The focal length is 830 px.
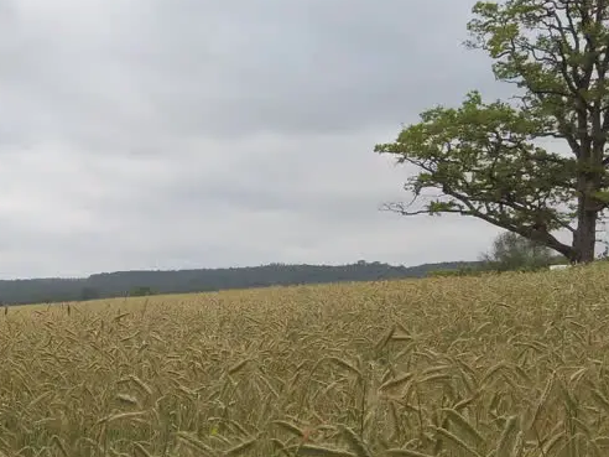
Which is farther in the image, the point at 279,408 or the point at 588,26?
the point at 588,26

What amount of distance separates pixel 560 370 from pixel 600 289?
22.0 ft

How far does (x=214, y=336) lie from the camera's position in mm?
7736

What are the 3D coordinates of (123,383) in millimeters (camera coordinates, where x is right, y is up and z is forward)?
(-1135, -973, 5048)

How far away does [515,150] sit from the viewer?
116ft

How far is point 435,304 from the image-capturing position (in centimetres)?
1000

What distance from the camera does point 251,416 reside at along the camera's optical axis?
4179 mm

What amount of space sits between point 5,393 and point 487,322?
3908 millimetres

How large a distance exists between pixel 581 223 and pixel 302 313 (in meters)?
27.7

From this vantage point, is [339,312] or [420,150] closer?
[339,312]

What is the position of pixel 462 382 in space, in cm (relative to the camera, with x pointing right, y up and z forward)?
(78, -80, 452)

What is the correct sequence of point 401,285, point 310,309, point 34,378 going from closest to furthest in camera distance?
point 34,378
point 310,309
point 401,285

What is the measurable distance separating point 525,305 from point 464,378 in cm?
518

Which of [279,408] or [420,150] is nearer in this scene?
[279,408]

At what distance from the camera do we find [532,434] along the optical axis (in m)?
3.46

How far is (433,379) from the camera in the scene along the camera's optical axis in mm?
4289

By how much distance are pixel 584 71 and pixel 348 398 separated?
34.4m

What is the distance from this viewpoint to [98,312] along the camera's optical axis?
12295 mm

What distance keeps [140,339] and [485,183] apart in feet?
94.7

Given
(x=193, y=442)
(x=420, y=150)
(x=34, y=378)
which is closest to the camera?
(x=193, y=442)

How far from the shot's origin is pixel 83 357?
6.26 meters

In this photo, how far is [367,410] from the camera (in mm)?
3111

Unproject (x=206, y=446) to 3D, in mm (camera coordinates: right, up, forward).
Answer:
(-334, -735, 2759)
